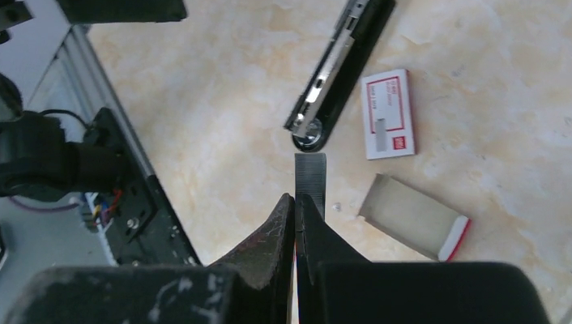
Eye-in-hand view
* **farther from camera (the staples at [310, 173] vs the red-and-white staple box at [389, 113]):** the red-and-white staple box
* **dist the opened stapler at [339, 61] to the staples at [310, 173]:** 6.8 inches
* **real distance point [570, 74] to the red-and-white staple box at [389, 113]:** 4.8 inches
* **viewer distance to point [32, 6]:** 22.5 inches
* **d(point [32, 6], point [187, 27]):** 12.5 inches
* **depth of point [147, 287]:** 1.3 inches
